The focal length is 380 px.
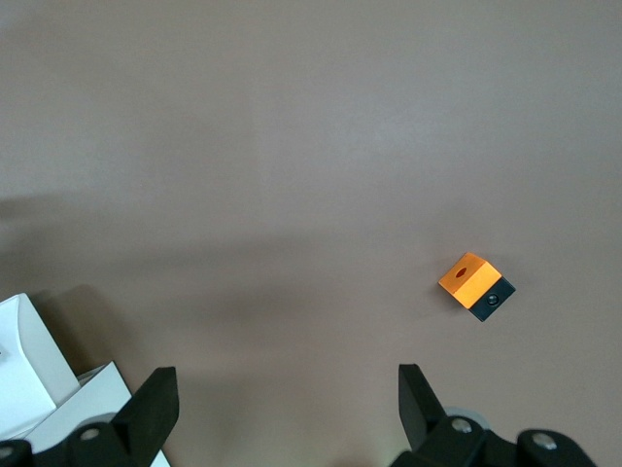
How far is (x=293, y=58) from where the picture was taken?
1.904 feet

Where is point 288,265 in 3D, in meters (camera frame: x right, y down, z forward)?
(-0.042, 0.051, 0.634)

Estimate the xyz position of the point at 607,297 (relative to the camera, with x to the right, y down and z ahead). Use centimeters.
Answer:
(49.7, 10.5, 62.8)

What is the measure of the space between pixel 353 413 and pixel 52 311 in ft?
1.85

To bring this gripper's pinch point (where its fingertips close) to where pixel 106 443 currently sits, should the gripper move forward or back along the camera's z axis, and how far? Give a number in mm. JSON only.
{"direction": "back", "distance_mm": 64}

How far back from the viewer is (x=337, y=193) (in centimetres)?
61.2

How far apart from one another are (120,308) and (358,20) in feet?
2.02

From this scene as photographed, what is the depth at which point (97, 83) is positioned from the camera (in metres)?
0.59

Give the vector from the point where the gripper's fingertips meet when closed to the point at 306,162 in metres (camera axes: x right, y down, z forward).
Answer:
(0.000, -0.175, 0.442)

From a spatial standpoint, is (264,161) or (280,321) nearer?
(264,161)

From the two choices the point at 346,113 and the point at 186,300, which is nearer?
the point at 346,113

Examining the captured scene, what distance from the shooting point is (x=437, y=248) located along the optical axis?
24.53 inches

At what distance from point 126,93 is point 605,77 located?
0.75m

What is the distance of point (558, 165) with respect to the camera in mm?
596

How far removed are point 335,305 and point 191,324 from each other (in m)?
0.25

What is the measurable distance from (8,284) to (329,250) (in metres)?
0.56

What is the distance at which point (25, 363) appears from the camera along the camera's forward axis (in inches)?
20.59

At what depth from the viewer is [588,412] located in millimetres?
662

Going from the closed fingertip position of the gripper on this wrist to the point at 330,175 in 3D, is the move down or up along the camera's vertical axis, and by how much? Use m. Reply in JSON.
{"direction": "up", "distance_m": 0.156}

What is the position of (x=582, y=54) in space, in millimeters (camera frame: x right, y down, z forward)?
(411, -274, 568)

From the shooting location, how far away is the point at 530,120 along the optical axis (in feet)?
1.92

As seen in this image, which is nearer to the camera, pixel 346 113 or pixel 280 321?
pixel 346 113

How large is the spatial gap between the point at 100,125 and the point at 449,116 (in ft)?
1.83

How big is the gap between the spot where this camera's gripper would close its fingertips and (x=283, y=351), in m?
0.52

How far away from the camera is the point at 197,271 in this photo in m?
0.64
